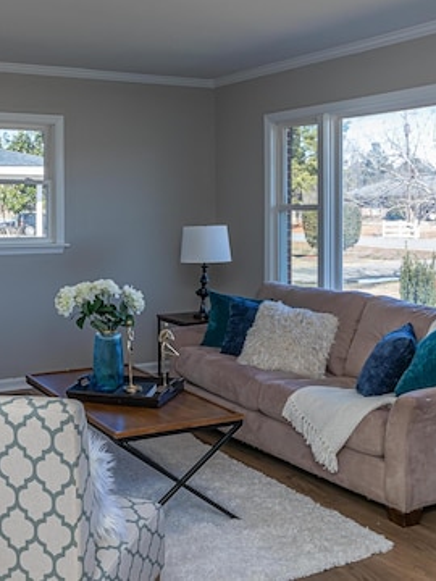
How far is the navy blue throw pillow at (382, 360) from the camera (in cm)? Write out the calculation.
Edge pixels: (408, 323), (367, 397)
Physical size ≈ 41.2 cm
Size in the image = √((408 - 367)² + (397 - 323)²) = 85 px
Focal length ≈ 760 px
Distance from the camera = focal length · physical size / size in the image = 760 · 41.2 / 85 = 368.4 cm
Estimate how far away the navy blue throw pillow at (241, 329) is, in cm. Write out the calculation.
Edge pixels: (246, 298), (229, 355)
Physical size ≈ 37.5 cm
Size in the image = √((246 - 229)² + (355 - 298)²) = 59 px
Distance from the camera = focal length · physical size / size in the image = 760 · 37.5 / 59 = 483.1 cm
